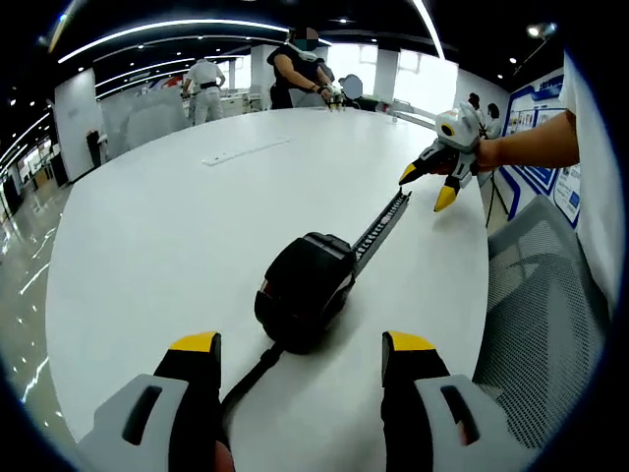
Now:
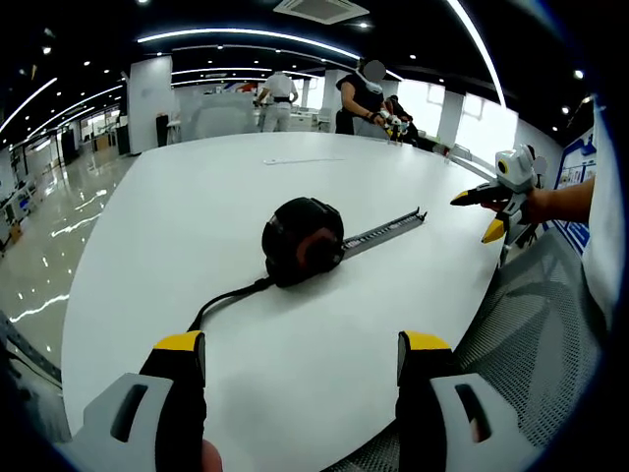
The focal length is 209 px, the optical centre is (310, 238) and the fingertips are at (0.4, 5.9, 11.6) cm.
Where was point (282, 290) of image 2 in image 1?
[298, 357]
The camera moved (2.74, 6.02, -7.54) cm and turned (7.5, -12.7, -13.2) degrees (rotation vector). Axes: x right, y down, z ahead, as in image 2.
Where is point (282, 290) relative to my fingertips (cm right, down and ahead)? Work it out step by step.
Same point in image 1: (298, 357)
Lens distortion: too large to triangulate
Depth ≈ 21.9 cm
Right of the camera ≈ -3.1 cm
Down from the camera ≈ 5.6 cm
Offset = (right, down, depth) - fingertips = (-3.1, 5.6, 21.9) - (0.4, 5.9, 11.6) = (-3.5, -0.3, 10.3) cm
Would the fingertips close on that exact spot? no
